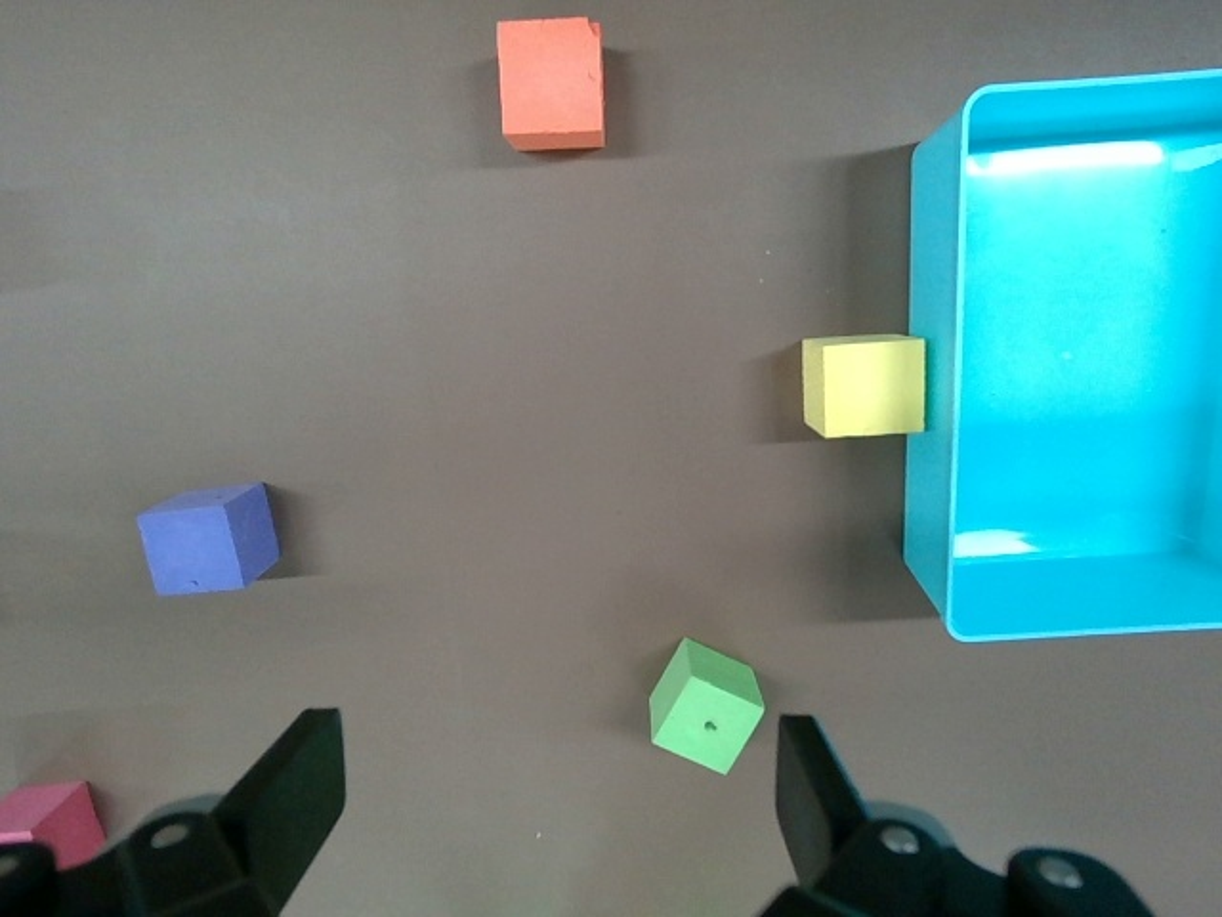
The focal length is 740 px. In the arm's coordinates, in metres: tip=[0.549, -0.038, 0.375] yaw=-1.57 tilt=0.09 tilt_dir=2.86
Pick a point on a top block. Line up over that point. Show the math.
Top block: pixel (548, 58)
Where the gripper would land: (608, 439)
Gap right in the picture: about -0.029 m
Gap up in the picture: about 0.236 m
Picture right, in the arm's axes = (cos(yaw), sin(yaw)) = (cos(-1.57), sin(-1.57)) = (0.001, -1.000)
Picture up, in the arm's axes = (-sin(yaw), cos(yaw)) = (1.000, 0.001)
Move = gap right * picture right + gap up * picture up = -0.029 * (0.001, -1.000) + 0.236 * (1.000, 0.001) = (0.236, 0.029) m
New position = tip + move = (0.549, -0.038) + (0.236, 0.029) = (0.785, -0.009) m
Distance to move = sqrt(0.236^2 + 0.029^2) = 0.238 m
Lined up already (within 0.02 m)? 0.238 >= 0.02, so no
